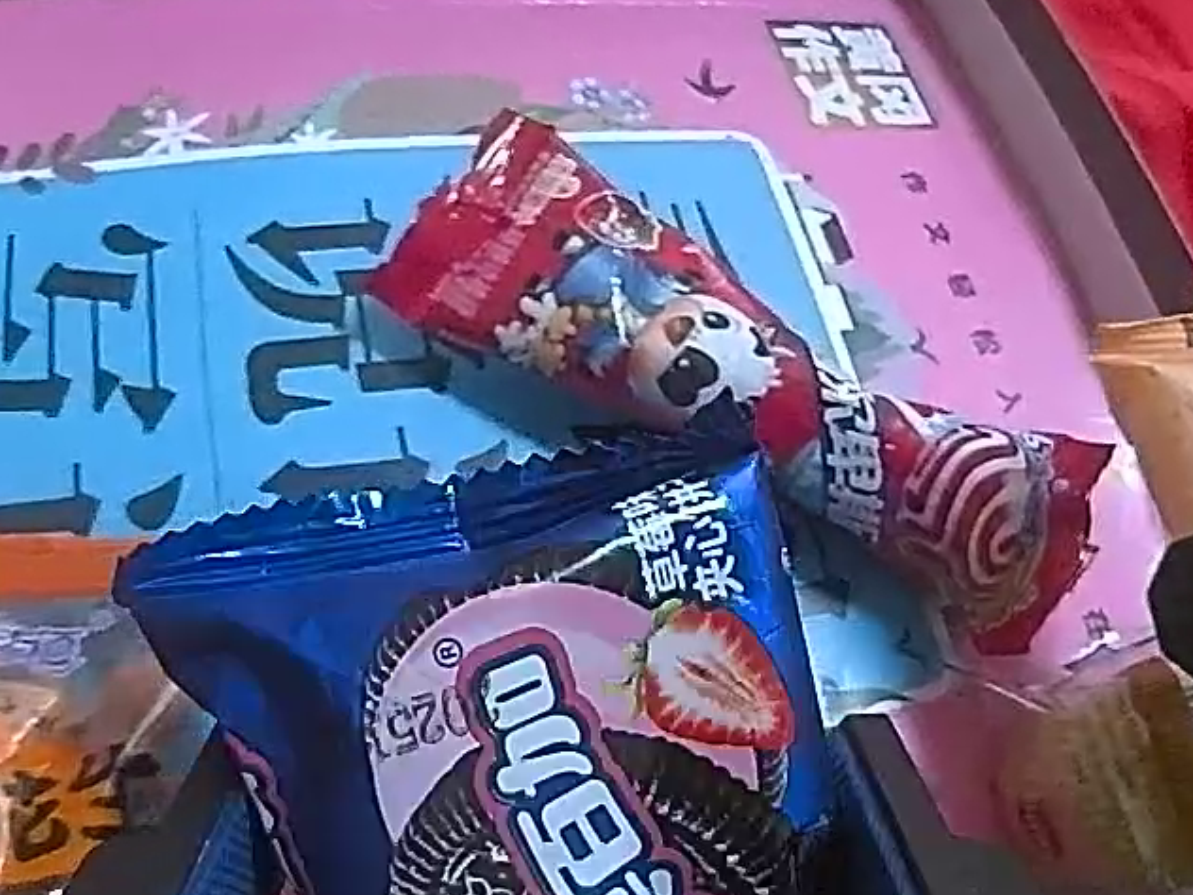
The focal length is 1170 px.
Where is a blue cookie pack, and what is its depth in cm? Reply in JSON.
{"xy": [521, 722], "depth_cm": 10.0}
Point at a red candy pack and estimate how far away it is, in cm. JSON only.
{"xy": [533, 261], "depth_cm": 17.2}
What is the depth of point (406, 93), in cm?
21.1
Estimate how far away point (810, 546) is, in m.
0.185
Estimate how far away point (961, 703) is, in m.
0.175
